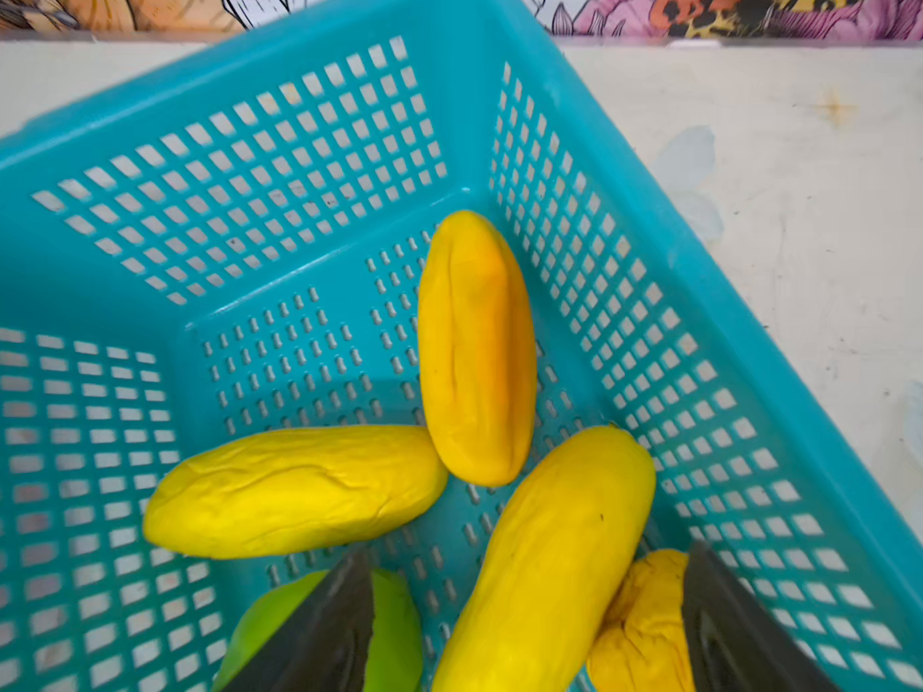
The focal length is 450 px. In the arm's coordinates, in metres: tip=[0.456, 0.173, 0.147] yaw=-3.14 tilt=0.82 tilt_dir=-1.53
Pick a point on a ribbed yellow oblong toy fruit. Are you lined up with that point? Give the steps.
Ribbed yellow oblong toy fruit: pixel (292, 489)
Spot straight below the gripper: (530, 537)
Offset right in the image ≈ -0.097 m
Offset up in the image ≈ 0.017 m
Image right, in the arm's axes = (cos(yaw), sin(yaw)) = (cos(-3.14), sin(-3.14)) = (-1.000, -0.002)
Image up, in the arm's axes = (-sin(yaw), cos(yaw)) = (0.002, -1.000)
Move = offset right × image right + offset up × image up = -0.097 × (-1.000, -0.002) + 0.017 × (0.002, -1.000) = (0.097, -0.017) m
New position = tip + move = (0.456, 0.173) + (0.097, -0.017) = (0.553, 0.156) m
Distance to move = √(0.097² + (-0.017)²) = 0.098 m
Lined up (within 0.02 m)? 0.098 ≥ 0.02, so no
